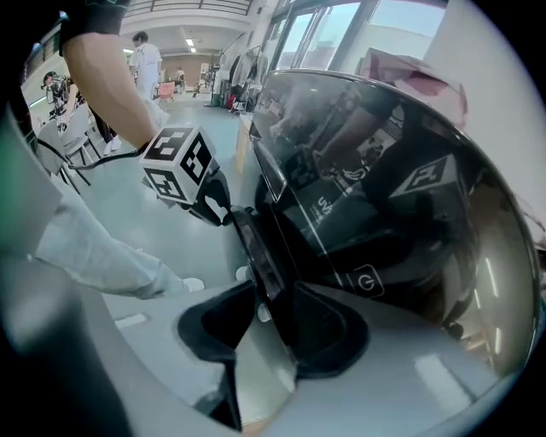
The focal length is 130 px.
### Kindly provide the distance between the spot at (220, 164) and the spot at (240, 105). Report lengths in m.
2.04 m

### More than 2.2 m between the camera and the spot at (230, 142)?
No

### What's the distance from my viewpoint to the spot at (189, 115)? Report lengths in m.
1.95 m

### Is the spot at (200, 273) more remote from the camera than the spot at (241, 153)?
No

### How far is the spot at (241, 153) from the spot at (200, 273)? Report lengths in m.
1.07 m

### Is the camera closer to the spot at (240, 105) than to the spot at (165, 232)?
No

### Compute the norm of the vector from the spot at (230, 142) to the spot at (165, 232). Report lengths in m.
1.48 m

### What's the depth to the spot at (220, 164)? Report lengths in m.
1.28 m

